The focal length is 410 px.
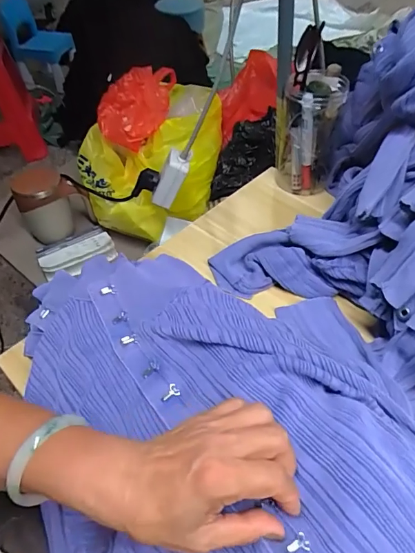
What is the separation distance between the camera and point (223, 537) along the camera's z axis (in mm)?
265

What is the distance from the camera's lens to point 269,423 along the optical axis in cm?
28.7

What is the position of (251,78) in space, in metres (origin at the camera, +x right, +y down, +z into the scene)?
(0.091, -0.408, 0.849)

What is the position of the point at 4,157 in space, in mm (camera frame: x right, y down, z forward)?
(-872, -511, 1774)

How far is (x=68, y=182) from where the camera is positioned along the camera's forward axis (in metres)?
0.763

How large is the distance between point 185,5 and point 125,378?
2.063 m

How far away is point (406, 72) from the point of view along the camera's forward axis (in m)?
0.371

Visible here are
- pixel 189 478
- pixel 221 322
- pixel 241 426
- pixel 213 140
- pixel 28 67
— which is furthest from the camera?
pixel 28 67

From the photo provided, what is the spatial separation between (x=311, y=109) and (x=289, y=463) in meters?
0.428

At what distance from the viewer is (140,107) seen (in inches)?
30.18

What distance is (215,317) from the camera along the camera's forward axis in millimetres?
388

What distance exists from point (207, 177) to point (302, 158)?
0.252m

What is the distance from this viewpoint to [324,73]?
542 millimetres

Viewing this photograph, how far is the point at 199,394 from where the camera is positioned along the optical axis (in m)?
0.353

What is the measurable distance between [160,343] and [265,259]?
0.182 m

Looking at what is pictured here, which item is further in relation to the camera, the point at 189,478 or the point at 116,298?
the point at 116,298

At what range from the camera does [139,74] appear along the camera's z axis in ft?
2.676

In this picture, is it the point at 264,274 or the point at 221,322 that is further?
the point at 264,274

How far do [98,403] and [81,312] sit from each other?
0.102 meters

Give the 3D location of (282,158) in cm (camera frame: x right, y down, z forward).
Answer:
(11.3, -17.6, 61.6)

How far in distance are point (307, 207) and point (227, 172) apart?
0.236 m

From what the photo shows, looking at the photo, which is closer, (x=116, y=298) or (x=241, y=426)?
(x=241, y=426)

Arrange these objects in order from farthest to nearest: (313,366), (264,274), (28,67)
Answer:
(28,67)
(264,274)
(313,366)
